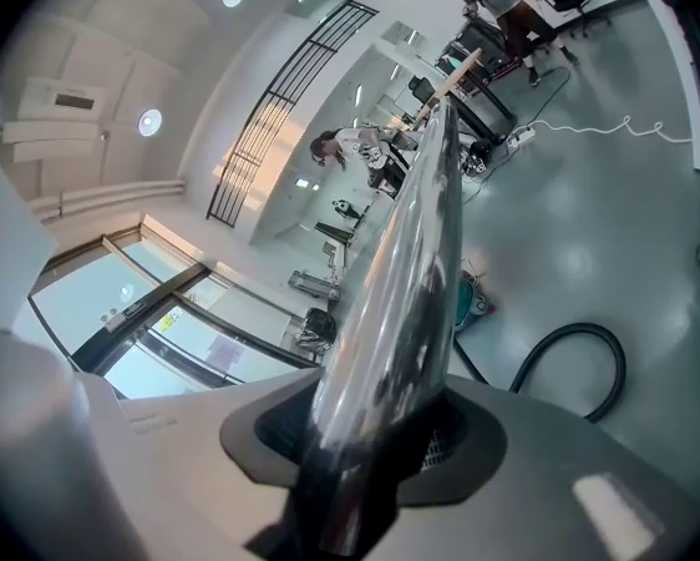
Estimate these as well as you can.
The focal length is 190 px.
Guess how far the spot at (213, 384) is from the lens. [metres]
Depth: 1.708m.
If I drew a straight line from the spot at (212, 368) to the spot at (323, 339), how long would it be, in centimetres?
About 150.5cm, straight-line.
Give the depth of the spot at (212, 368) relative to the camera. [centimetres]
Somewhere near 183.9cm.
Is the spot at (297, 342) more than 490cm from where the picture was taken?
No
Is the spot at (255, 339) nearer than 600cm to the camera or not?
Yes
